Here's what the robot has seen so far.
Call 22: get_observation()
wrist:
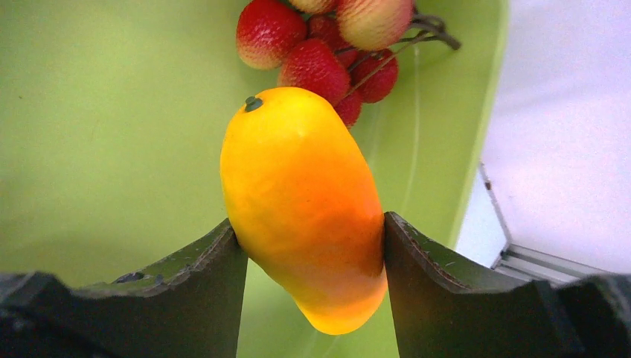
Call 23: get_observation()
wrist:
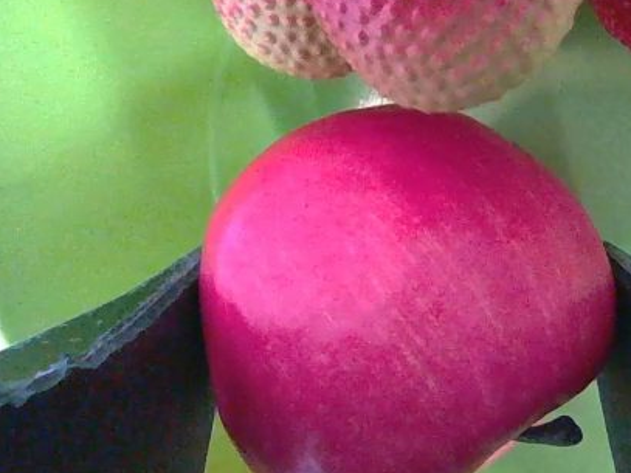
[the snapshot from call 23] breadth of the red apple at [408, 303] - 6.6 centimetres
